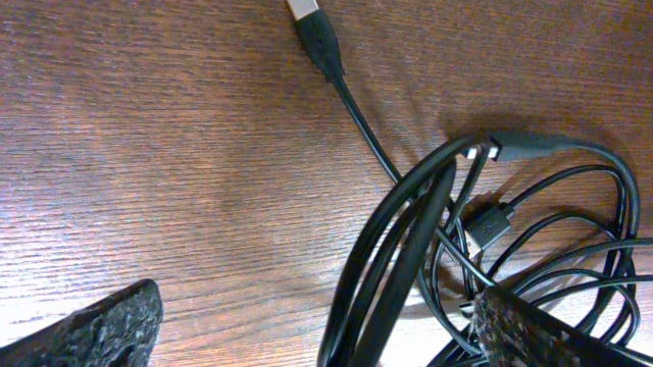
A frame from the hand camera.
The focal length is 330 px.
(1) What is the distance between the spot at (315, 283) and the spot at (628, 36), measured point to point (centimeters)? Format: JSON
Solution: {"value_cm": 17.1}
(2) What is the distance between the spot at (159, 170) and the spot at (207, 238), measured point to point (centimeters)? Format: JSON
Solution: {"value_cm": 3.0}
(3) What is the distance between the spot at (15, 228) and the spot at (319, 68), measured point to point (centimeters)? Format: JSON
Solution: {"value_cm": 11.2}
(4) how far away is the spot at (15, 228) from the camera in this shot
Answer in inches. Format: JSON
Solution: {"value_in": 4.2}
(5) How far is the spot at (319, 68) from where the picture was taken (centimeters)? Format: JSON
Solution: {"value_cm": 11.2}
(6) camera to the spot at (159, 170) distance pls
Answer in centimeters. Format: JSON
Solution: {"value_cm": 11.2}
